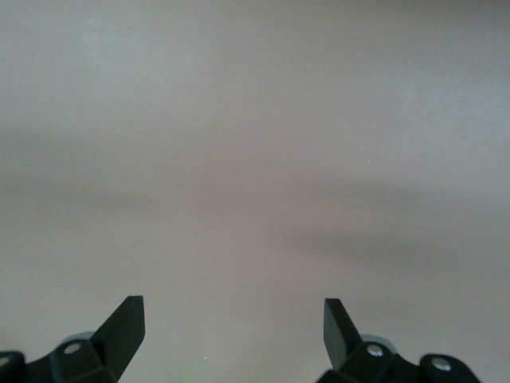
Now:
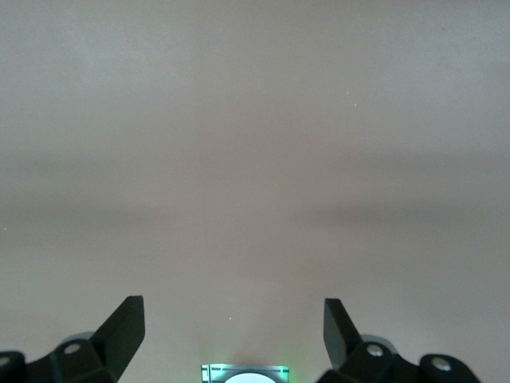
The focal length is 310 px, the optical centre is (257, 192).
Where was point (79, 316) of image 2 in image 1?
[40, 336]
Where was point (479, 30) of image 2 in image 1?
[496, 109]
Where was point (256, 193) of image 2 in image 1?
[254, 234]
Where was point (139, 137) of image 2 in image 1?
[140, 159]
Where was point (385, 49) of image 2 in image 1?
[404, 111]
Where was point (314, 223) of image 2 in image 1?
[308, 273]
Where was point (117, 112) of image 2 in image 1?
[121, 130]
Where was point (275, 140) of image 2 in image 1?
[281, 183]
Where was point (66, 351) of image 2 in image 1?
on the gripper
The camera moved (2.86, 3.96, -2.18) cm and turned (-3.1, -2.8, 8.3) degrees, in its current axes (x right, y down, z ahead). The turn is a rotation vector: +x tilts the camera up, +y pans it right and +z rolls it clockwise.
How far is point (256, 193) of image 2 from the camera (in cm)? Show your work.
Match in image 1: (254, 234)
Lens distortion: small
With the camera's turn undone = (254, 234) rotated by (3.1, 2.8, -8.3) degrees = (274, 216)
Disparity in y = 216 - 193 = 23 px
Pixels from centre = 216 - 192 = 24 px
Depth = (focal length · move down - pixels from centre · move ahead) / disparity = (310 · 3.96 - 24 · (-2.18)) / 23 = (1227.6 - (-52.32)) / 23 = 1279.92 / 23 = 55.6 cm
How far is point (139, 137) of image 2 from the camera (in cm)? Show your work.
Match in image 1: (140, 159)
Lens distortion: small
With the camera's turn undone = (140, 159) rotated by (3.1, 2.8, -8.3) degrees = (152, 159)
Disparity in y = 159 - 137 = 22 px
Pixels from centre = 159 - 192 = -33 px
Depth = (focal length · move down - pixels from centre · move ahead) / disparity = (310 · 3.96 - (-33) · (-2.18)) / 22 = (1227.6 - 71.94) / 22 = 1155.66 / 22 = 52.5 cm
